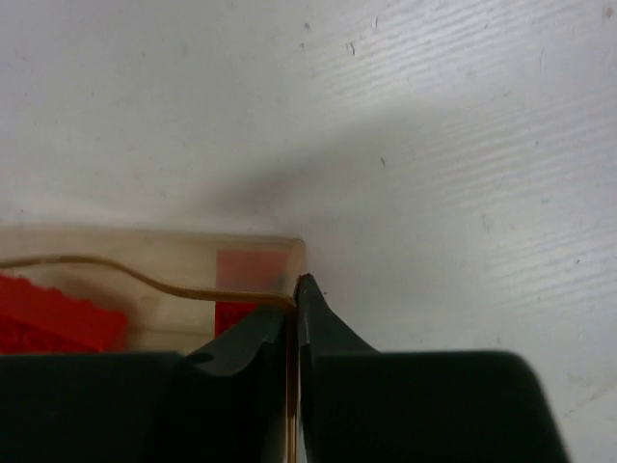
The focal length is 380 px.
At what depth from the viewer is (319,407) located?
0.104 feet

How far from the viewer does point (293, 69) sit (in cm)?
14.6

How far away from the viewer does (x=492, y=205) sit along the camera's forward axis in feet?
0.486

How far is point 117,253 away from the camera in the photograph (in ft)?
0.608

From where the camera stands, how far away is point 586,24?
12.5 cm

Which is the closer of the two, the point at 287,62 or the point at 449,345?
the point at 287,62

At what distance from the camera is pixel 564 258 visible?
149 mm

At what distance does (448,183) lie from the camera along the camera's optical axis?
5.84 inches

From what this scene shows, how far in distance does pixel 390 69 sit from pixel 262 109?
52 mm

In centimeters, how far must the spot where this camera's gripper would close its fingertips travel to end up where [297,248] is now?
2.1

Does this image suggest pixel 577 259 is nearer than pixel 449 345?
Yes

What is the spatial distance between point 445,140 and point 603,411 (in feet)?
0.458

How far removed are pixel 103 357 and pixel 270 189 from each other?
131 millimetres

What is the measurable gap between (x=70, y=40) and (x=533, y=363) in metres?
0.241

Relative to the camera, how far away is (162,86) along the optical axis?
15.7cm

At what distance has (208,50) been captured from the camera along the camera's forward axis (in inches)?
5.88

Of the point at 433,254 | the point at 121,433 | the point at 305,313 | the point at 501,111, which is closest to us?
the point at 121,433

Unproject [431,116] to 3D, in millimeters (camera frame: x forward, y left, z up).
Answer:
(142, -45, 44)

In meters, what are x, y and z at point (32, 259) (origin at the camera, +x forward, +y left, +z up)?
(0.194, 0.143, -0.013)

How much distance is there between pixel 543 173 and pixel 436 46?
0.061m

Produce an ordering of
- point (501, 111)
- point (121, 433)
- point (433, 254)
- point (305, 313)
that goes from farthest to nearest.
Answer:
point (433, 254) → point (501, 111) → point (305, 313) → point (121, 433)

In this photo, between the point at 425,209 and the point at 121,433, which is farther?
the point at 425,209

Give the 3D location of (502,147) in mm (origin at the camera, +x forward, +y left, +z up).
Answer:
(141, -72, 32)

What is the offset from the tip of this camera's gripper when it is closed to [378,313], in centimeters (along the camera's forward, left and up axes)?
(2.2, -3.6, -1.6)

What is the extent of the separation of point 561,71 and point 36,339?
0.229 metres

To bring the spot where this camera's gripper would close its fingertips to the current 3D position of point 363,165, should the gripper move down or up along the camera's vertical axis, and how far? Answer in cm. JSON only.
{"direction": "up", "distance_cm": 4.7}

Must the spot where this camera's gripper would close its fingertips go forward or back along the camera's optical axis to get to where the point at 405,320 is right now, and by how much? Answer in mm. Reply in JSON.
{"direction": "forward", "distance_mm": 21}
